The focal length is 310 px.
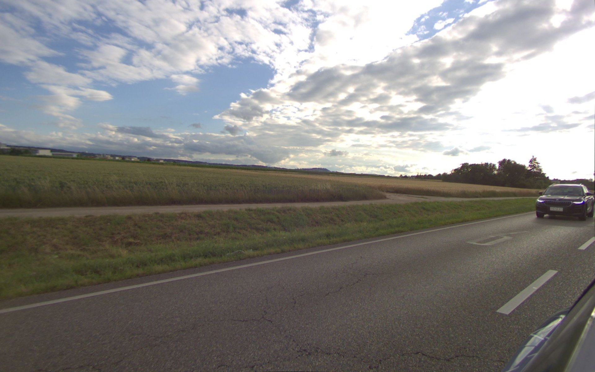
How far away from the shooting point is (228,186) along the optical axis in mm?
16423

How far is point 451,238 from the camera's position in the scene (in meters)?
8.61

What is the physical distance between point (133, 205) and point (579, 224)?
1759 cm

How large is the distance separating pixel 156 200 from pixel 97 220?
459cm

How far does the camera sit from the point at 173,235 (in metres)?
8.58

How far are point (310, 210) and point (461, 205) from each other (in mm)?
13926

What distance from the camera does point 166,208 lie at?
12.1 meters

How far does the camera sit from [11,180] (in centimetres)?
1171

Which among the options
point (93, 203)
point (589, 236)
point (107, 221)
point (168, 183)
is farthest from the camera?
point (168, 183)

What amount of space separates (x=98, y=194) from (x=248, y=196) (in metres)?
6.62

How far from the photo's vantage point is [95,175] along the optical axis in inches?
630

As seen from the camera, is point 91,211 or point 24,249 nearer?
point 24,249

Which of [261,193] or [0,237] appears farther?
[261,193]

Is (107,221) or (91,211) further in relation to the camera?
(91,211)

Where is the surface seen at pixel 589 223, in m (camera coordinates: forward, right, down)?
(12.27, 11.82, 1.59)

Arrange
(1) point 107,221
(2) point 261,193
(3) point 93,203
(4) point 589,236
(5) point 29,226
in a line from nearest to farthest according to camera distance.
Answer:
1. (5) point 29,226
2. (1) point 107,221
3. (4) point 589,236
4. (3) point 93,203
5. (2) point 261,193

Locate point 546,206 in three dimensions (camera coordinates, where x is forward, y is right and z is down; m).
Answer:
(14.88, 12.23, 1.12)

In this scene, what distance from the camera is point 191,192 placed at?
1433 centimetres

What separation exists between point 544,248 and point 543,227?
4.75 m

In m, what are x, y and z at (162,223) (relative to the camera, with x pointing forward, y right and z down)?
(9.08, -3.87, 1.17)

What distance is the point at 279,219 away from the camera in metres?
11.6

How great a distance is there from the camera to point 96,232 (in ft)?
25.7

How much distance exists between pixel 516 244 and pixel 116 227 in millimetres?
10352
